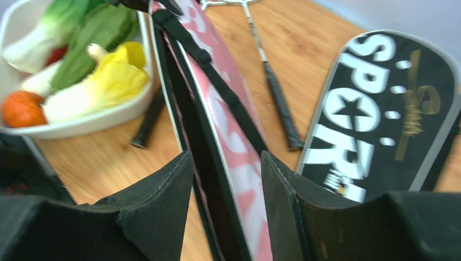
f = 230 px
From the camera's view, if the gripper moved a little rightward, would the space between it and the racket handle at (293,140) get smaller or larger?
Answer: smaller
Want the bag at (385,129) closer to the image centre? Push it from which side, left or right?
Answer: right
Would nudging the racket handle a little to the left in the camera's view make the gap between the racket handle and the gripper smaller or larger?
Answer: smaller
